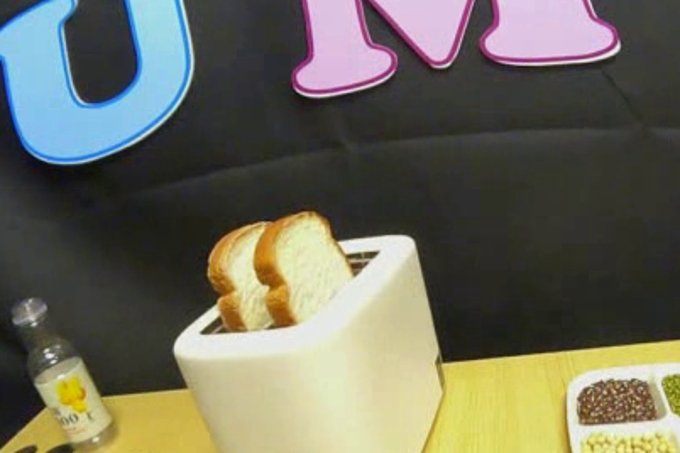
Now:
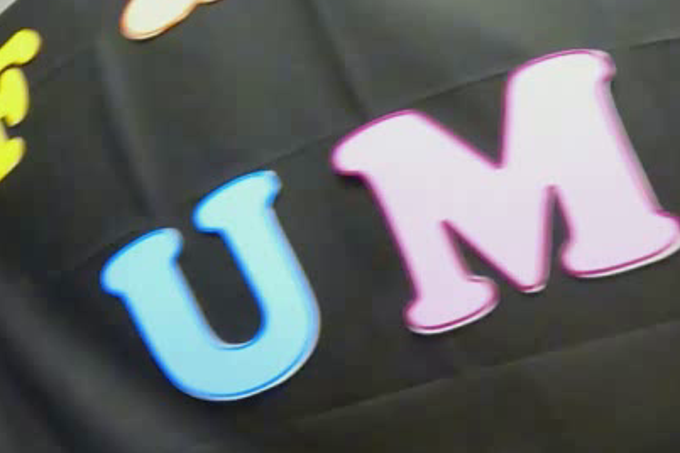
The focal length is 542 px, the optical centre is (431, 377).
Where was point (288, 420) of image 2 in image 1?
[136, 192]
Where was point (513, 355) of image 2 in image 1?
[405, 134]
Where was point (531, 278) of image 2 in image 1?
[442, 54]
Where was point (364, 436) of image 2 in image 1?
[212, 217]
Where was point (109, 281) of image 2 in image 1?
out of view
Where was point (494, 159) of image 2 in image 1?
out of view
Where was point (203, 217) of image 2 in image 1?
out of view
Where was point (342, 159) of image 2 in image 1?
out of view
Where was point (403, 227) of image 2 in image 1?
out of view
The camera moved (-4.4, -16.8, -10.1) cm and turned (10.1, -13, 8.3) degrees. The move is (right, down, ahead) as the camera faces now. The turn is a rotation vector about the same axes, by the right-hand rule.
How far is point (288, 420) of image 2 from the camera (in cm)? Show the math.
Match in image 1: (136, 192)
Lens distortion: too large to triangulate
Estimated depth ~ 74.2 cm
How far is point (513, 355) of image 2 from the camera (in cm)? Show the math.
Match in image 1: (405, 134)
Lens distortion: too large to triangulate
Estimated depth ~ 67.3 cm
